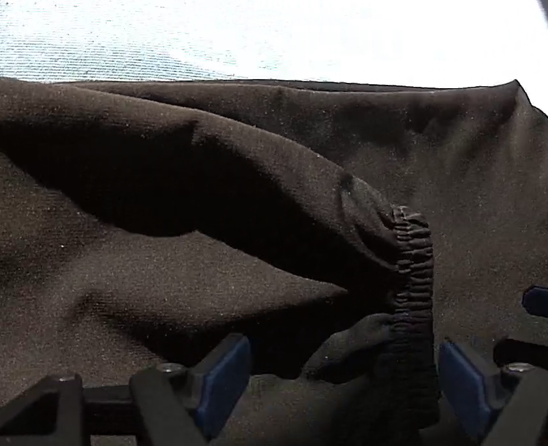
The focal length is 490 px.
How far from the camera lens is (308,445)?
0.660 ft

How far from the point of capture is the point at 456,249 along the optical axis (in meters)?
0.286

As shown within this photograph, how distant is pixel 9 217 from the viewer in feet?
0.554

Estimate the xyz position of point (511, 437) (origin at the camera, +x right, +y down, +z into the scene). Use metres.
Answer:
(0.036, 0.034, 0.065)

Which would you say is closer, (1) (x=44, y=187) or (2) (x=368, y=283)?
(1) (x=44, y=187)

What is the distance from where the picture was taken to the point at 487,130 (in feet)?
1.047

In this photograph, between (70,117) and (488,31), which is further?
(488,31)

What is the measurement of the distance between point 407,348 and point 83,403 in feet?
0.516

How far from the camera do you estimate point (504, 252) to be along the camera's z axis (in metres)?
0.309

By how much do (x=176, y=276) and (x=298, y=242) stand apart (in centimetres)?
5.3

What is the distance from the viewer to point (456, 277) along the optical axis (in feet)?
0.928

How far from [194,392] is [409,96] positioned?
0.238 metres

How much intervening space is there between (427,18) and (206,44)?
0.180m

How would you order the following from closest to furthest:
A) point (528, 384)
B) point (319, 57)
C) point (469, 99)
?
point (528, 384)
point (319, 57)
point (469, 99)

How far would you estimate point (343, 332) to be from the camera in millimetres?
218

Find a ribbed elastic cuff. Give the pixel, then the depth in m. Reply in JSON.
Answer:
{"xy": [410, 286], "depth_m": 0.211}

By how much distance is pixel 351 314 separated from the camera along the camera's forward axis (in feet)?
0.712

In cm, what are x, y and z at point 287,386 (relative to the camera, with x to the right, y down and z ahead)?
(0.5, 7.3, 21.0)

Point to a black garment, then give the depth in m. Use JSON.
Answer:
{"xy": [169, 259], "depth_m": 0.198}
